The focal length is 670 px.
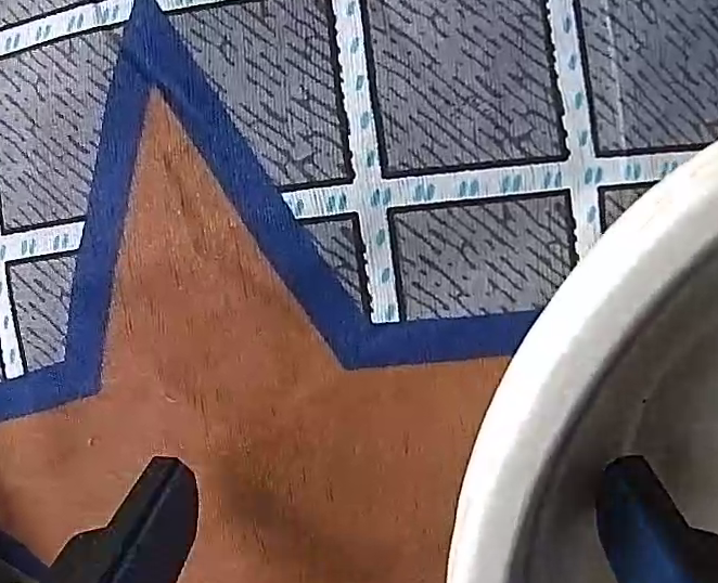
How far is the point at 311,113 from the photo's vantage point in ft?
0.613

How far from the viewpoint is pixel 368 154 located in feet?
0.615

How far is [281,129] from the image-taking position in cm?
18.8

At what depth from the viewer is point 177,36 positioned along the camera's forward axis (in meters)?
0.186

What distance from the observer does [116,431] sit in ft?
0.682

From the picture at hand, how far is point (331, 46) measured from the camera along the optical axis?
183 millimetres

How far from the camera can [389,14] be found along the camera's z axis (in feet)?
0.592
